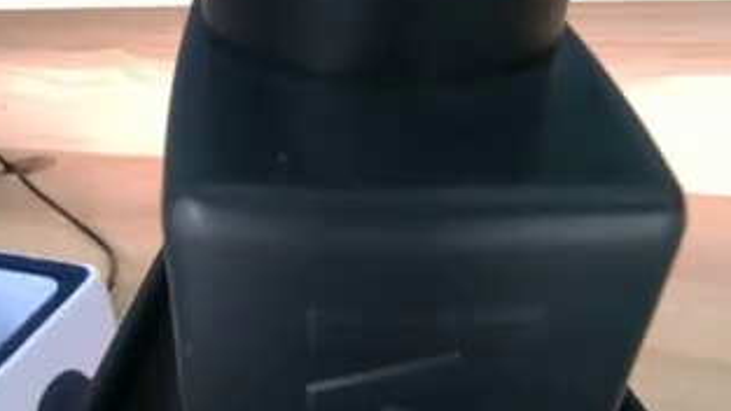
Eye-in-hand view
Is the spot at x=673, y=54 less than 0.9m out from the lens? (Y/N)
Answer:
Y
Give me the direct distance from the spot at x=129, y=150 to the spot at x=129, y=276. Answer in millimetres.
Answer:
248
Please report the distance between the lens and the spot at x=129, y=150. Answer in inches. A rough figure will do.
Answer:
29
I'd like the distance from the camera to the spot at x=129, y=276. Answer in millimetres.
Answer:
514
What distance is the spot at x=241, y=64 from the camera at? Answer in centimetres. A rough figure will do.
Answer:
6
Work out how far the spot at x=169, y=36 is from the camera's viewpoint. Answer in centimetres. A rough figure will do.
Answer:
66
